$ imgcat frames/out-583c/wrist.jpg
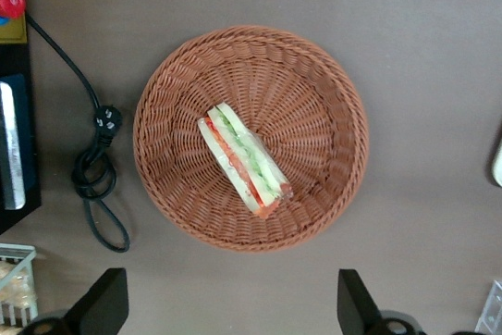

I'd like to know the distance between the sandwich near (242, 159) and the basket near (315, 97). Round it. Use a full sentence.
The straight-line distance between the sandwich near (242, 159) and the basket near (315, 97) is 13 cm.
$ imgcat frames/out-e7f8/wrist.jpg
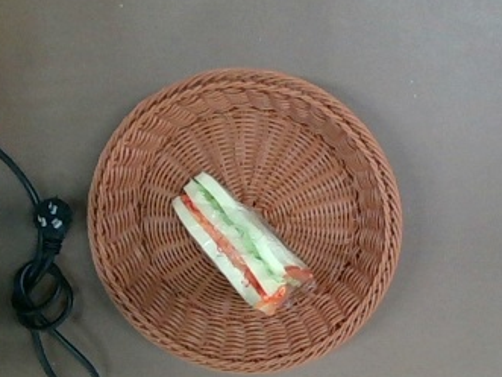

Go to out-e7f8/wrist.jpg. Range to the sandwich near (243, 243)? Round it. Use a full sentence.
The z-distance from the camera to the sandwich near (243, 243) is 51 cm.
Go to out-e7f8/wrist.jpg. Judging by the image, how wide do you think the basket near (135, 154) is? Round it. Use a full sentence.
The width across the basket near (135, 154) works out to 29 cm.
